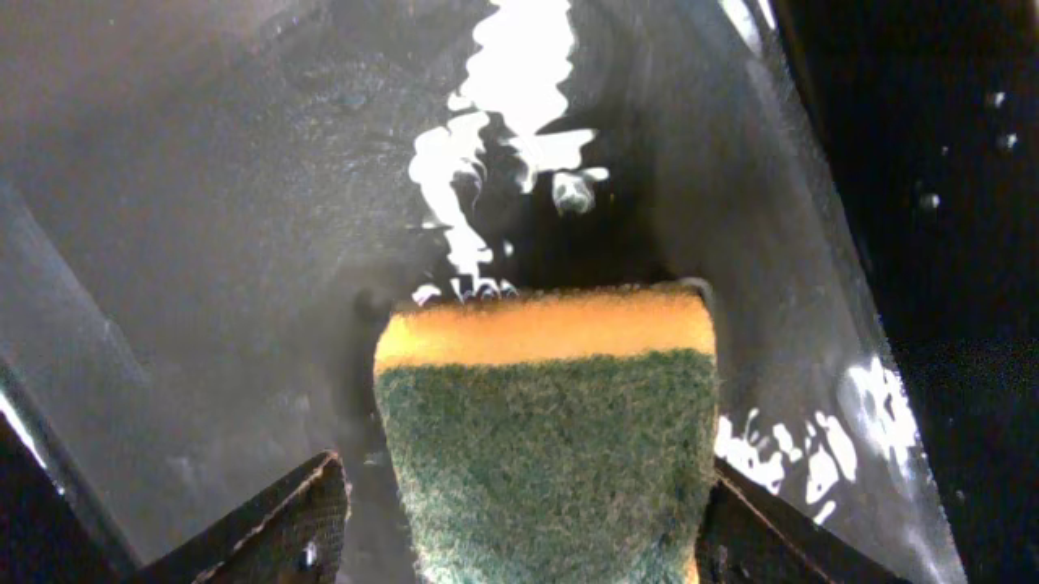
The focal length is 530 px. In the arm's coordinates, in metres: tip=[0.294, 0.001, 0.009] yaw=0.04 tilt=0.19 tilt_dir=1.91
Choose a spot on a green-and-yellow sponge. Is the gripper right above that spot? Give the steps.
Green-and-yellow sponge: at (544, 424)
Where the gripper would land: (513, 483)
Error right in the image ≈ 0.005 m
Error up in the image ≈ 0.017 m
Image right, in the arm's axes = (cos(yaw), sin(yaw)) = (cos(0.04), sin(0.04)) = (0.999, 0.040)
Image up, in the arm's axes = (-sin(yaw), cos(yaw)) = (-0.040, 0.999)
Move = error right × image right + error up × image up = 0.005 × (0.999, 0.040) + 0.017 × (-0.040, 0.999) = (0.004, 0.017) m
New position = tip + move = (0.294, 0.001) + (0.004, 0.017) = (0.298, 0.018) m
Distance to move = √(0.004² + 0.017²) = 0.017 m
Lined up (within 0.02 m)? 0.017 < 0.02, so yes
